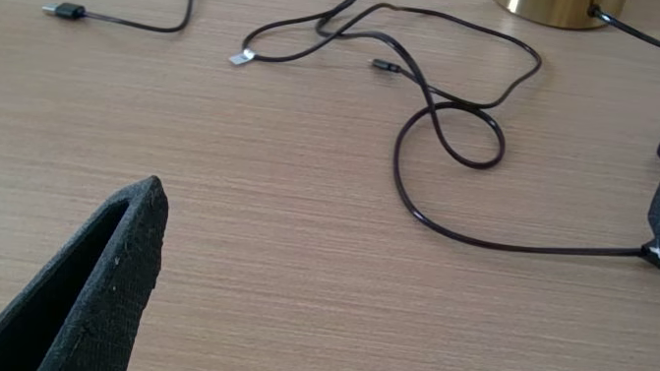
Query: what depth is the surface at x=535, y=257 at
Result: 35.3 cm.
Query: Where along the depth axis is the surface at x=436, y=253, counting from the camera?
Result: 35.1 cm.
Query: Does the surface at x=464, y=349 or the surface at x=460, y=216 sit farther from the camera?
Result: The surface at x=460, y=216.
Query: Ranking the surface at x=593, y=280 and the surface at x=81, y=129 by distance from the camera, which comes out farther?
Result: The surface at x=81, y=129.
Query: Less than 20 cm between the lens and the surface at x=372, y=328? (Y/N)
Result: N.
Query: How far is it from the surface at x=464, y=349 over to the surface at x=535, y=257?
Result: 7.8 cm.
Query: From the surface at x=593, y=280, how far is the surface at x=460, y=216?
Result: 8.2 cm.
